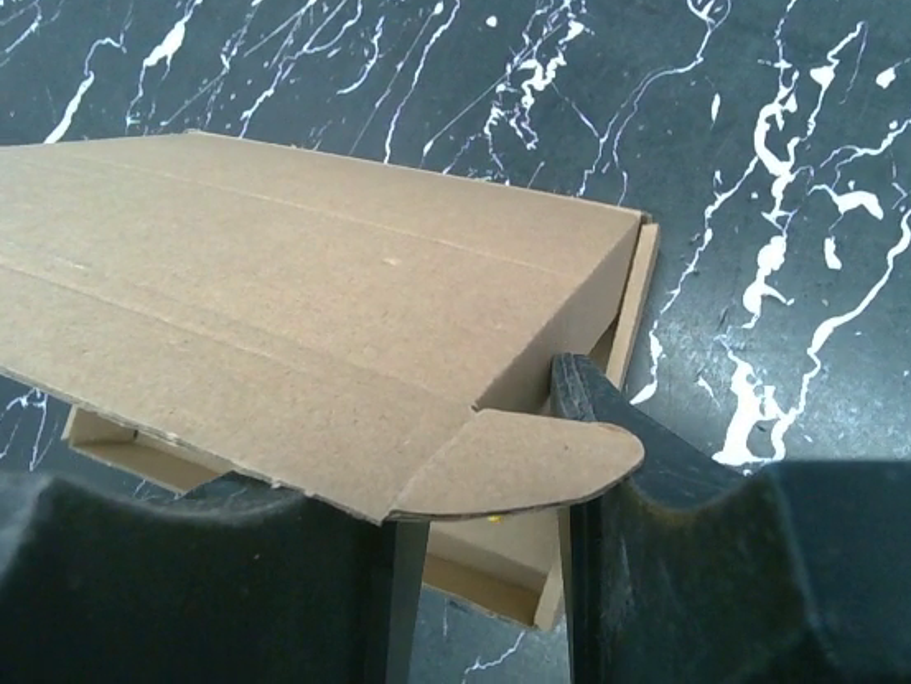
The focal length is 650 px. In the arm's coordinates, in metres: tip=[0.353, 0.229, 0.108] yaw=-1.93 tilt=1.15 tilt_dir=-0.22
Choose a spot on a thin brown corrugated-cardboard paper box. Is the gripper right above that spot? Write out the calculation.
Thin brown corrugated-cardboard paper box: pixel (338, 328)
Spot straight below the gripper: (493, 367)
Offset right in the image ~ -0.016 m
Offset up in the image ~ 0.002 m
Image right, in the arm's axes = (cos(yaw), sin(yaw)) = (cos(-1.93), sin(-1.93)) = (-0.352, -0.936)
Image up, in the arm's axes = (-sin(yaw), cos(yaw)) = (0.936, -0.352)
Move = offset right * image right + offset up * image up = -0.016 * (-0.352, -0.936) + 0.002 * (0.936, -0.352) = (0.008, 0.014) m
Target = tip + move = (0.353, 0.229) + (0.008, 0.014) = (0.361, 0.243) m
Distance to move = sqrt(0.008**2 + 0.014**2) = 0.016 m
Lined up (within 0.02 m)? 0.016 < 0.02, so yes
